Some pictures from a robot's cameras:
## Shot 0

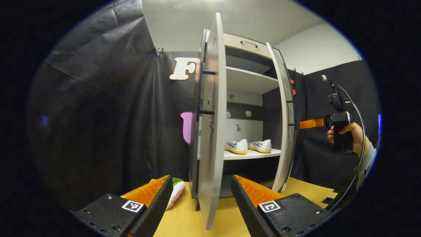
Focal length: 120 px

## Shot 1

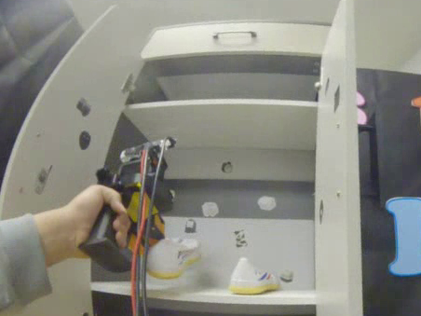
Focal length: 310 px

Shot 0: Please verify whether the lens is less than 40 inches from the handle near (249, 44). Yes
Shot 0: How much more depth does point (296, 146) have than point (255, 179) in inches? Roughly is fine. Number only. 13
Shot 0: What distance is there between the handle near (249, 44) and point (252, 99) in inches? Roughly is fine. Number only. 17
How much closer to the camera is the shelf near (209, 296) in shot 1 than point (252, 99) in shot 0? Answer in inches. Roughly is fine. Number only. 13
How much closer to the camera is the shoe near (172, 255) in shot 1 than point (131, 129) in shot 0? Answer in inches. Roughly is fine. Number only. 7
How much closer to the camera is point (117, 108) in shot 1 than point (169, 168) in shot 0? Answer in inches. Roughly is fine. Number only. 7
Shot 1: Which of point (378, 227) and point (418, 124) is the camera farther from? point (418, 124)
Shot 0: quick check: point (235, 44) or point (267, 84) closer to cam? point (235, 44)
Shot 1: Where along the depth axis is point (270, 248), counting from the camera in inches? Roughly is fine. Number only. 30
